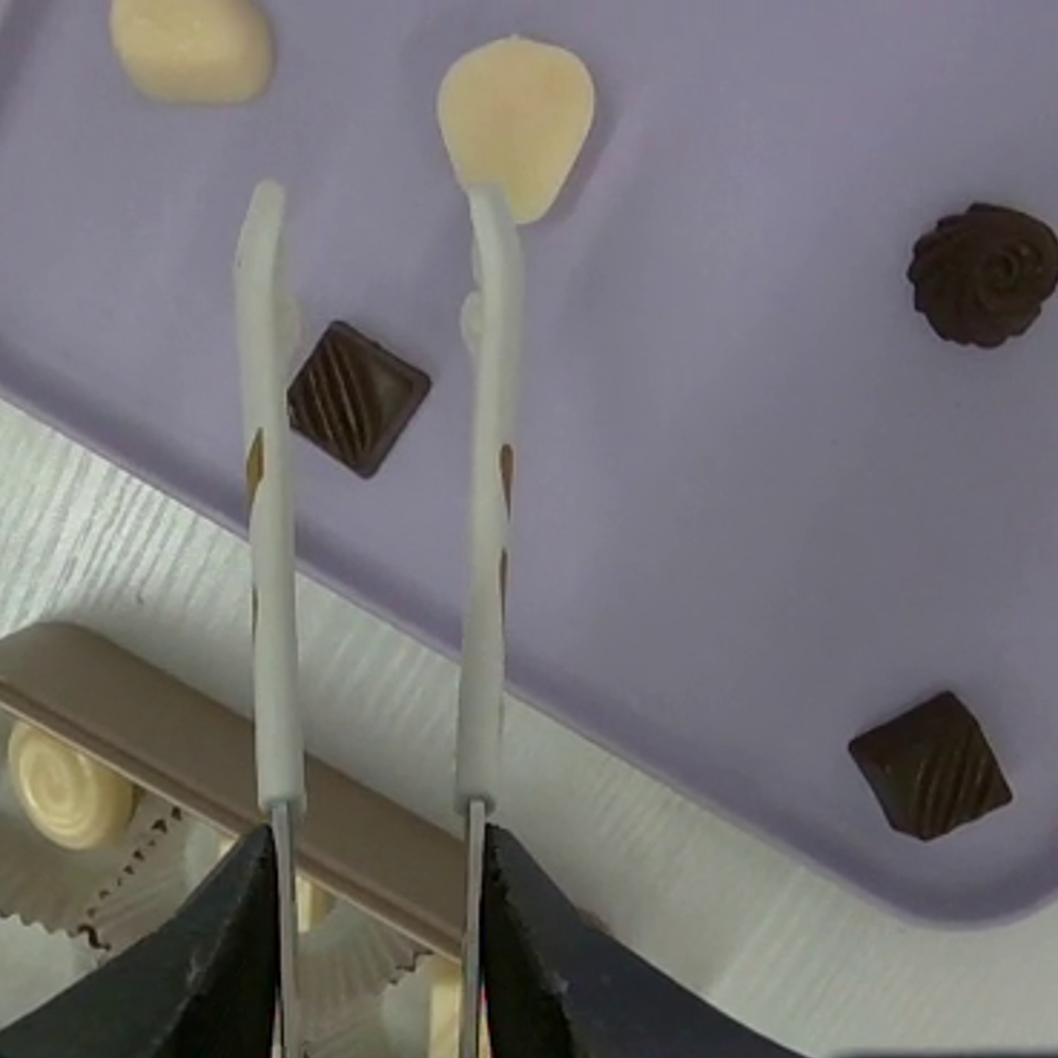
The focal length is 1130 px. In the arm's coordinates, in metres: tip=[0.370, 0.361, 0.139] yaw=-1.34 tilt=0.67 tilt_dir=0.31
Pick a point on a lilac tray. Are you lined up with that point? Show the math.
Lilac tray: at (807, 514)
Where the gripper would land, going straight down: (412, 663)
Gap right in the image ≈ 0.092 m
Gap up in the image ≈ 0.036 m
Image right, in the arm's axes = (cos(yaw), sin(yaw)) = (cos(-1.34), sin(-1.34)) = (0.229, -0.973)
Image up, in the arm's axes = (-sin(yaw), cos(yaw)) = (0.973, 0.229)
Move = gap right × image right + gap up × image up = 0.092 × (0.229, -0.973) + 0.036 × (0.973, 0.229) = (0.056, -0.081) m
New position = tip + move = (0.370, 0.361) + (0.056, -0.081) = (0.426, 0.280) m
Length of the move = √(0.056² + (-0.081)²) = 0.098 m
Lined up (within 0.02 m)? 0.098 ≥ 0.02, so no
